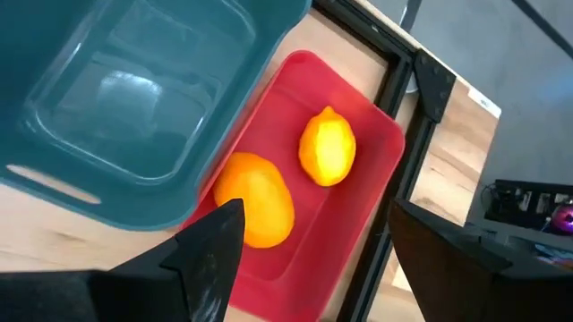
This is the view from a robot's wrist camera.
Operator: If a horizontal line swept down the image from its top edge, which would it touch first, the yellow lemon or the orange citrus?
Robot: the yellow lemon
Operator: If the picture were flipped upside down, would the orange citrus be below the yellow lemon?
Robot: no
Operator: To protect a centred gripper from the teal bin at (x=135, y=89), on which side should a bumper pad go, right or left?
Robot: left
